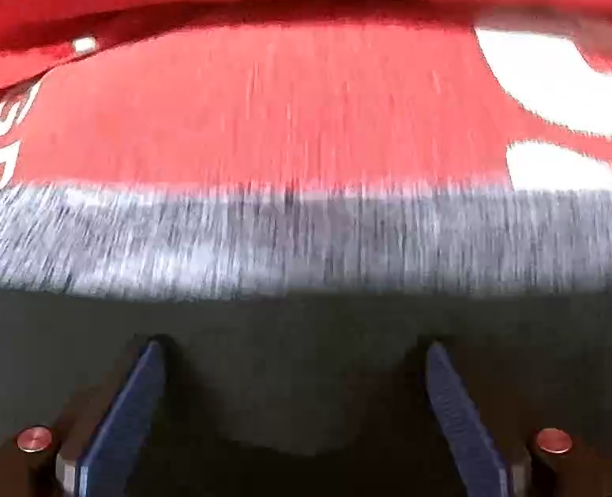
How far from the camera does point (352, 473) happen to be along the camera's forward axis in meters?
0.108

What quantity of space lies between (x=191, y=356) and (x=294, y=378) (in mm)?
27

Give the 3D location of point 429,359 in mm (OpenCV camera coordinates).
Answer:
(29, 26, 108)

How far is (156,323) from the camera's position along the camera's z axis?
122 millimetres

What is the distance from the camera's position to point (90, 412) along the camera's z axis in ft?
0.271

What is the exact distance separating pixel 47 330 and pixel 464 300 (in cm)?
11.4

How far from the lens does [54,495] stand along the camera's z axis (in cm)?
6.7

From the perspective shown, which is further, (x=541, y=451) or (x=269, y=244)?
(x=269, y=244)

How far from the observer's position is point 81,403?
0.085 m

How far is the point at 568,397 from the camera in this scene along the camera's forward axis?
0.351 ft

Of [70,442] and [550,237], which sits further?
[550,237]

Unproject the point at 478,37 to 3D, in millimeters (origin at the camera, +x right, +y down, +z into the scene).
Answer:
(58, -68, 142)

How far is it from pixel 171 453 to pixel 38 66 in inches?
5.74

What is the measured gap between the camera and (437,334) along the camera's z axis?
115 mm

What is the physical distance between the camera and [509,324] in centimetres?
11.4

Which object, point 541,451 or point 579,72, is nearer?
point 541,451

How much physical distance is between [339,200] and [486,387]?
6.3 centimetres

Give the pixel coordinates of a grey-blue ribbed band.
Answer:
(290, 242)
